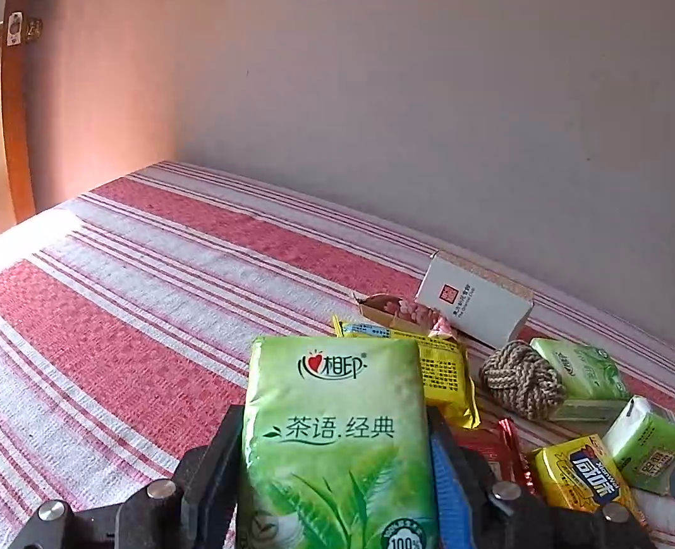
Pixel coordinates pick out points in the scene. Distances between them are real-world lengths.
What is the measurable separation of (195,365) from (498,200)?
318 millimetres

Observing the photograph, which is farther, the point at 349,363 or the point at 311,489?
the point at 349,363

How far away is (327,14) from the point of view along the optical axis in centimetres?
34.0

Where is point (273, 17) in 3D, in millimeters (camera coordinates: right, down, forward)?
(-68, -287, 359)

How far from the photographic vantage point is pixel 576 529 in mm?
58

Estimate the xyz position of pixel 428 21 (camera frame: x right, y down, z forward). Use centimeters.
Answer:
(8.8, -24.7, 31.2)

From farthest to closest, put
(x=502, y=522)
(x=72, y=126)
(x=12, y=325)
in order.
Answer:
(x=72, y=126), (x=12, y=325), (x=502, y=522)

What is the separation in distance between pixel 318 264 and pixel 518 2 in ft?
1.029

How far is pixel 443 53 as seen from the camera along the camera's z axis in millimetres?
322

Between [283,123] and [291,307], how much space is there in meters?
0.253

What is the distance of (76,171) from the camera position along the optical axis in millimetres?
577

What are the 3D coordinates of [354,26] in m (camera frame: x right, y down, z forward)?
(0.018, -0.253, 0.338)

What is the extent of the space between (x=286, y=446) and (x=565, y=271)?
14.87 inches

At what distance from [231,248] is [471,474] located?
0.259 meters

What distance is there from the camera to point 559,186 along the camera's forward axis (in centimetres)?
33.3

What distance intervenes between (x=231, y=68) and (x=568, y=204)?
15.67 inches

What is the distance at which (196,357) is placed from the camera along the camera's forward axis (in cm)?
19.6

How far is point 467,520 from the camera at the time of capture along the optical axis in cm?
6.5

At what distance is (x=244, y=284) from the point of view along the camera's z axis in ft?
0.858

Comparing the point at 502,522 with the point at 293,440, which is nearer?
the point at 502,522

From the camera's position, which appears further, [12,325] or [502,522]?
[12,325]

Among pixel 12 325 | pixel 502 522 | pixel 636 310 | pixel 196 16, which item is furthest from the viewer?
pixel 196 16

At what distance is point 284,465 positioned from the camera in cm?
8.6
